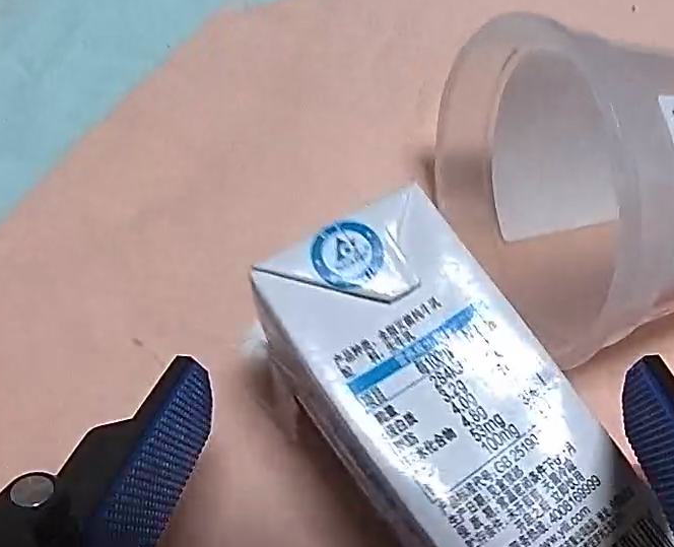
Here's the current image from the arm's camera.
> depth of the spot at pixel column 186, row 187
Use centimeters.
It's about 19.8 cm away.
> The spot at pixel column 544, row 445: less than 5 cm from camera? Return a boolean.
False
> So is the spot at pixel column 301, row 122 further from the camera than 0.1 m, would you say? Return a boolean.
True
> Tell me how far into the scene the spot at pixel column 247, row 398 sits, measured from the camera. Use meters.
That's 0.172 m.
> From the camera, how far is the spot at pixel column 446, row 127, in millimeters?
The depth is 190 mm.
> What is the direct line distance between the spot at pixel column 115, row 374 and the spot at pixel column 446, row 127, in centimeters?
It comes to 12.6 cm.
